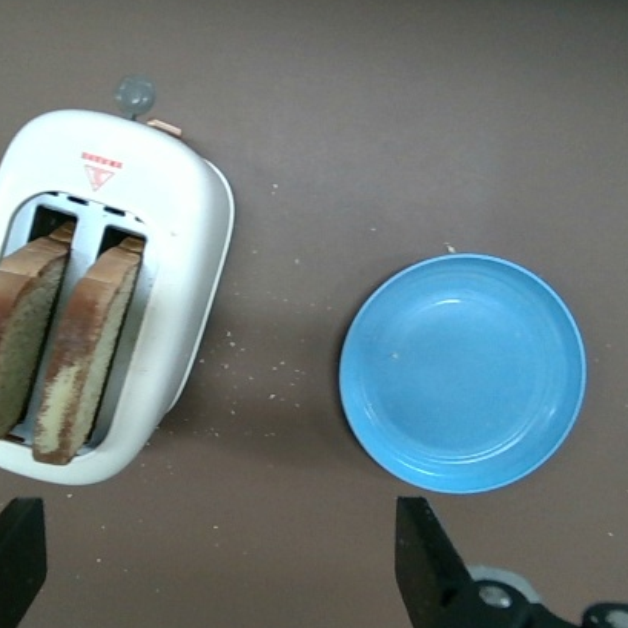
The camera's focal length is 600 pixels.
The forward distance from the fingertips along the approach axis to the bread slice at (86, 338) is 105 millimeters.
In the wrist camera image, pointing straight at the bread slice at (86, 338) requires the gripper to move up.
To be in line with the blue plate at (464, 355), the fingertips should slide 180 millimeters to the right.
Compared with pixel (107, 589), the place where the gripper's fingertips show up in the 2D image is higher.
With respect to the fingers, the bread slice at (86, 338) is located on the left.
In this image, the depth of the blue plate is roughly 495 millimeters.
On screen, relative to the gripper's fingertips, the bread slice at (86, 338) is higher.
